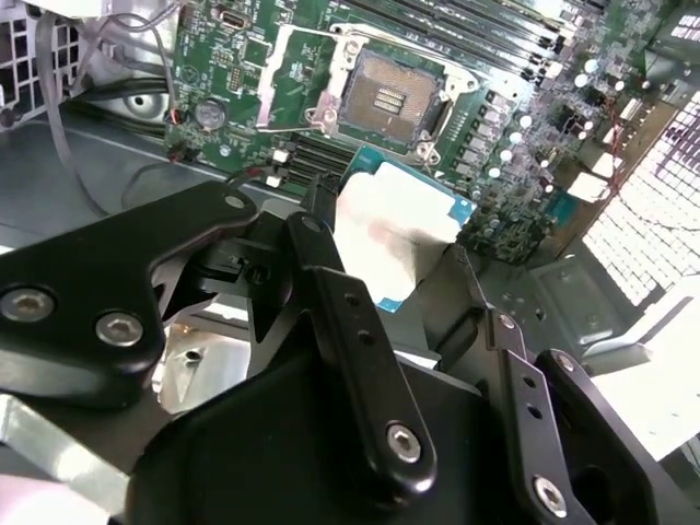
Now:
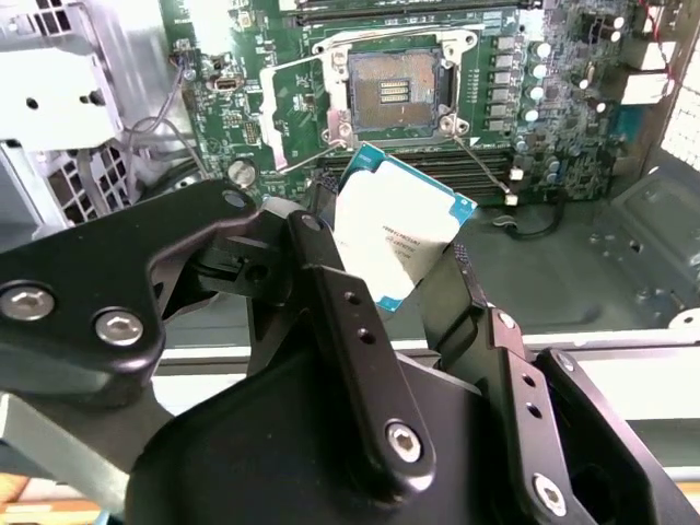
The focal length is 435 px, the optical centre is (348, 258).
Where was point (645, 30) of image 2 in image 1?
[604, 140]
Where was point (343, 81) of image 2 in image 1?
[347, 70]
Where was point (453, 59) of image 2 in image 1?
[451, 95]
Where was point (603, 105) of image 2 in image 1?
[551, 187]
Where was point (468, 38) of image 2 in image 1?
[470, 83]
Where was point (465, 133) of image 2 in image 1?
[434, 165]
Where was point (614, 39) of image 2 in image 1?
[580, 137]
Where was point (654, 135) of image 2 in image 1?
[580, 228]
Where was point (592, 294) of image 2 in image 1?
hidden
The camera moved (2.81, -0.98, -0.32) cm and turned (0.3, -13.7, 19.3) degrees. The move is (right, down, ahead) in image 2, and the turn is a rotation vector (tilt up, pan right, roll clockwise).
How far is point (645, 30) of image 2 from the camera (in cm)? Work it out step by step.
Match in image 1: (604, 140)
Lens distortion: small
With the camera's turn undone = (604, 140) rotated by (-0.3, 13.7, -19.3) degrees = (699, 10)
Disparity in x = 699 - 645 = 54 px
Pixels from centre = 699 - 348 = 351 px
Depth = (focal length * move right - pixels from centre * move ahead) / disparity = (435 * 2.81 - 351 * (-0.32)) / 54 = (1222.35 - (-112.32)) / 54 = 1334.67 / 54 = 24.7 cm
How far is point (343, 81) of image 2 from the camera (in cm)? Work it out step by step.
Match in image 1: (347, 70)
Lens distortion: small
With the camera's turn undone = (347, 70) rotated by (-0.3, 13.7, -19.3) degrees = (387, 64)
Disparity in x = 387 - 343 = 44 px
Pixels from centre = 387 - 348 = 39 px
Depth = (focal length * move right - pixels from centre * move ahead) / disparity = (435 * 2.81 - 39 * (-0.32)) / 44 = (1222.35 - (-12.48)) / 44 = 1234.83 / 44 = 28.1 cm
